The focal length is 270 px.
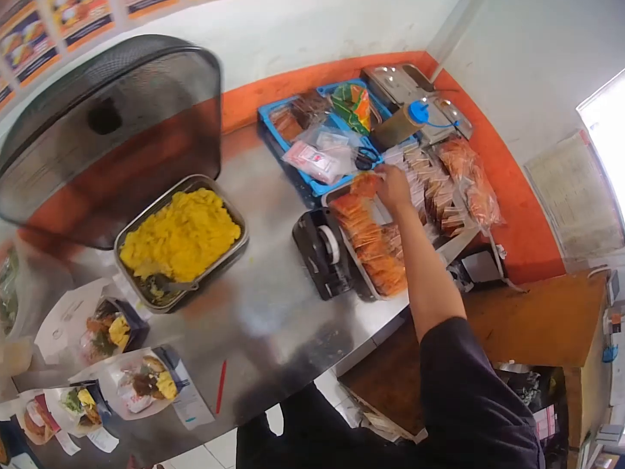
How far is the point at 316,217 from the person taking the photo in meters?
0.569

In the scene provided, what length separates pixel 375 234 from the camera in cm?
62.8

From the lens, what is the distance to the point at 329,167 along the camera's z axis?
2.091 feet

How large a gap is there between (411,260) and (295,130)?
0.489 meters

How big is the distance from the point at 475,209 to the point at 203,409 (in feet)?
3.221

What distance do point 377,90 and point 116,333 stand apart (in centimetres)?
103.2

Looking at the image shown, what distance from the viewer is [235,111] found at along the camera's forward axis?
2.062ft

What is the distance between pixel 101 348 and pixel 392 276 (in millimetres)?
722

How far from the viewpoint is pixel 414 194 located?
0.696 meters

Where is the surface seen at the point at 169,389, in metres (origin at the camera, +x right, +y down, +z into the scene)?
(-0.311, 0.339, 0.441)

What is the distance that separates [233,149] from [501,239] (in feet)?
3.724

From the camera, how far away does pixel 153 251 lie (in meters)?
0.502

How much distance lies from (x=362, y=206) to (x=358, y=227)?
53 mm

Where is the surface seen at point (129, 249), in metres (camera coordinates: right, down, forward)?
(-0.407, 0.031, 0.487)

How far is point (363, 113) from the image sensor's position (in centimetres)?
68.3

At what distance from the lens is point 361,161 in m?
0.677

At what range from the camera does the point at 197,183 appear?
570 mm

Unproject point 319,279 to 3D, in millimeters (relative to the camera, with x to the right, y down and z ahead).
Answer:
(16, 98, 580)
